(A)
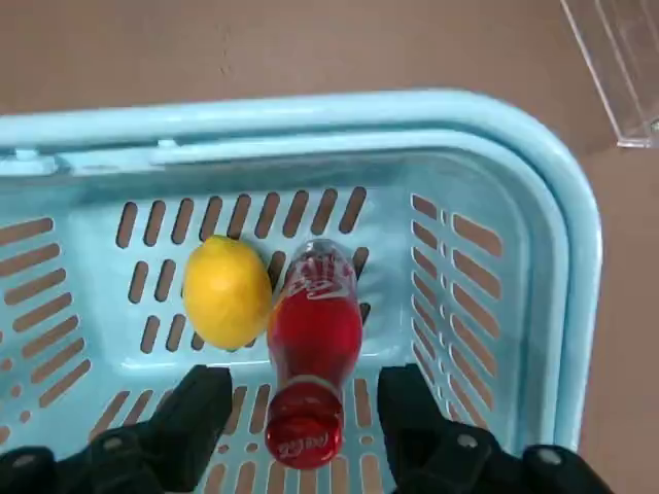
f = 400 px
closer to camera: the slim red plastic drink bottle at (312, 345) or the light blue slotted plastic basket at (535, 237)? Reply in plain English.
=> Of the slim red plastic drink bottle at (312, 345) and the light blue slotted plastic basket at (535, 237), nearest the camera position is the light blue slotted plastic basket.
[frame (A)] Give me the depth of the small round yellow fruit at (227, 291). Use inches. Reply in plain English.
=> The depth of the small round yellow fruit at (227, 291) is 10.4 in.
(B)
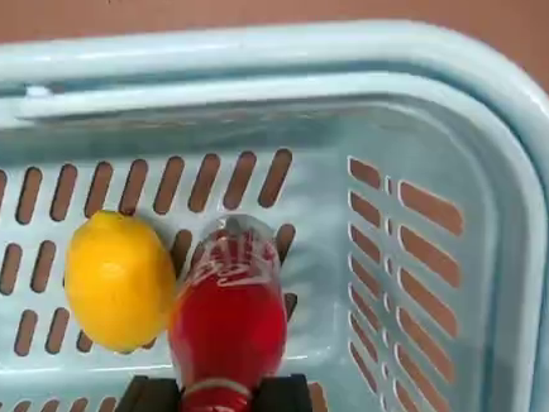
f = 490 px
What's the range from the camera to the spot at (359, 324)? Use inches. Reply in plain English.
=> The z-distance from the camera to the spot at (359, 324) is 11.4 in.
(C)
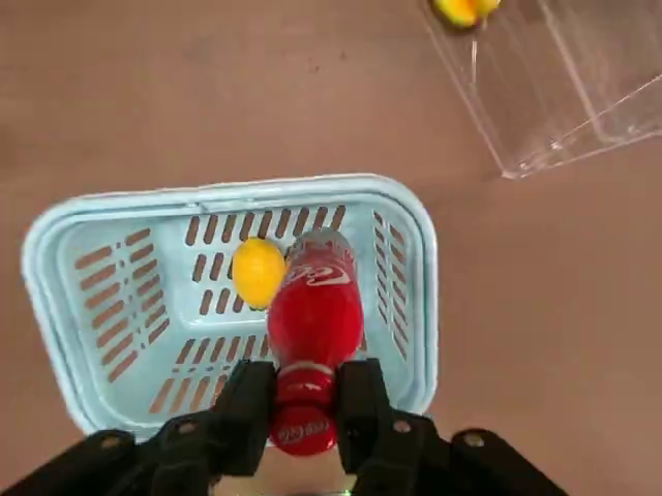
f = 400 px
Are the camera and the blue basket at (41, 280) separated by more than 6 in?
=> Yes.
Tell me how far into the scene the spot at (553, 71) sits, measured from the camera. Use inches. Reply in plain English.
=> Measured from the camera, the spot at (553, 71) is 17.2 in away.
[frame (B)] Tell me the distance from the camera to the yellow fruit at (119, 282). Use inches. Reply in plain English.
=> From where the picture was taken, the yellow fruit at (119, 282) is about 10.0 in away.
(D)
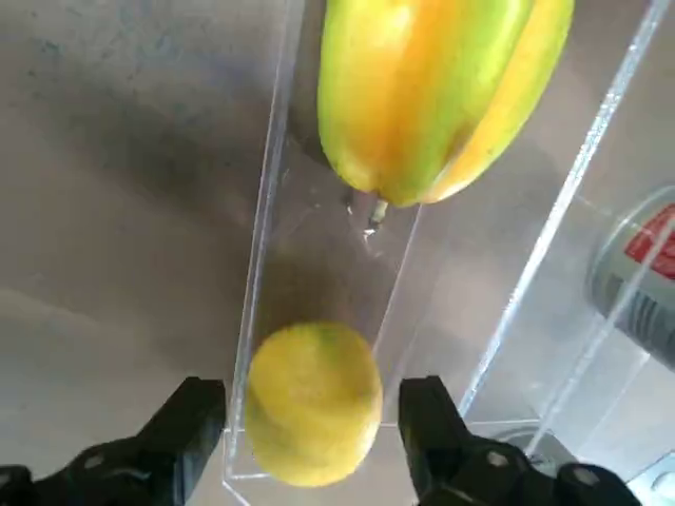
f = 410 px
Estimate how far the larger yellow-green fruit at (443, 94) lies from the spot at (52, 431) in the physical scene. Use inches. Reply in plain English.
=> The distance separating the spot at (52, 431) and the larger yellow-green fruit at (443, 94) is roughly 9.2 in.
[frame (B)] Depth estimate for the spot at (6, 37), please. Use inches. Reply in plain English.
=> In camera coordinates, the spot at (6, 37) has a depth of 10.9 in.
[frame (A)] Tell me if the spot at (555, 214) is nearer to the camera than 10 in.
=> Yes.
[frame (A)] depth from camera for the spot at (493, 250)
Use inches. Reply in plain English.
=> The z-distance from the camera to the spot at (493, 250) is 6.7 in.
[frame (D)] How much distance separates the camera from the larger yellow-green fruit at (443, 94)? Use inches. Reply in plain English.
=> From where the picture was taken, the larger yellow-green fruit at (443, 94) is about 4.0 in away.
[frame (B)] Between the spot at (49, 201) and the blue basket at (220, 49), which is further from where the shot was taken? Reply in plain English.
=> Between the blue basket at (220, 49) and the spot at (49, 201), the more distant from the lens is the spot at (49, 201).
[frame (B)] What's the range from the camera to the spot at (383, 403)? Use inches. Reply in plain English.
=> The spot at (383, 403) lies at roughly 10.0 in from the camera.
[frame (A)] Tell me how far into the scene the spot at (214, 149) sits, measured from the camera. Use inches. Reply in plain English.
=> As far as I can tell, the spot at (214, 149) is 4.8 in from the camera.
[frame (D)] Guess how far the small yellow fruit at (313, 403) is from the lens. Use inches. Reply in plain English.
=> In camera coordinates, the small yellow fruit at (313, 403) has a depth of 5.8 in.
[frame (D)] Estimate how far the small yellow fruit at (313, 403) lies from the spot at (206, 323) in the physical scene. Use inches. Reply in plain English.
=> As the crow flies, the spot at (206, 323) to the small yellow fruit at (313, 403) is 2.9 in.
